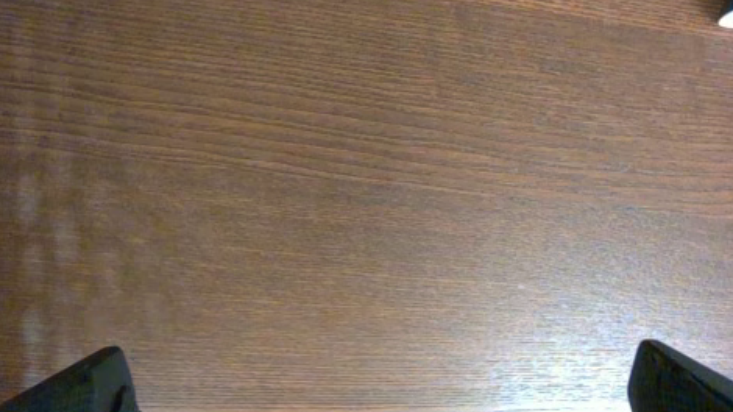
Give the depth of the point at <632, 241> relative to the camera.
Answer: Measured from the camera, the point at <632, 241> is 31 cm away.
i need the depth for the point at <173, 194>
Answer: The point at <173, 194> lies at roughly 28 cm from the camera.
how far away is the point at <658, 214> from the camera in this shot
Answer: The camera sees the point at <658, 214> at a depth of 30 cm.
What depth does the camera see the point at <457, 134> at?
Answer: The camera is separated from the point at <457, 134> by 29 cm.
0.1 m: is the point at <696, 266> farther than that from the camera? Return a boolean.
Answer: True
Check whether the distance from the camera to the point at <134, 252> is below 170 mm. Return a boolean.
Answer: False
